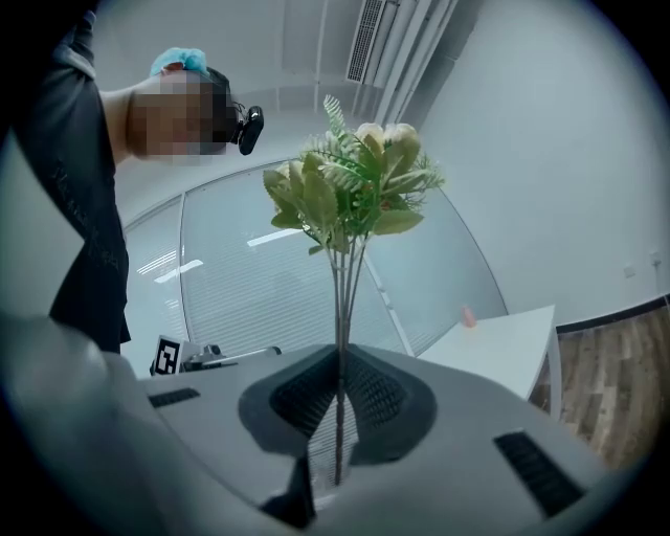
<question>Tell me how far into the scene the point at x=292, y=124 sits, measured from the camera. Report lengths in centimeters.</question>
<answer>131.8 centimeters</answer>
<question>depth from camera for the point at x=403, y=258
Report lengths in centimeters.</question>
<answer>99.5 centimeters</answer>
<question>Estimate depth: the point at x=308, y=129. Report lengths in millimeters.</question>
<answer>1308 millimeters</answer>
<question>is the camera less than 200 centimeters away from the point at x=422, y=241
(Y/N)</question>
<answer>Y</answer>
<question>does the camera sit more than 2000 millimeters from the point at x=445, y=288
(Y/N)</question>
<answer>N</answer>
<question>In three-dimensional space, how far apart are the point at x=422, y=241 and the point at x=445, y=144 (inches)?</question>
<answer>47.4 inches</answer>
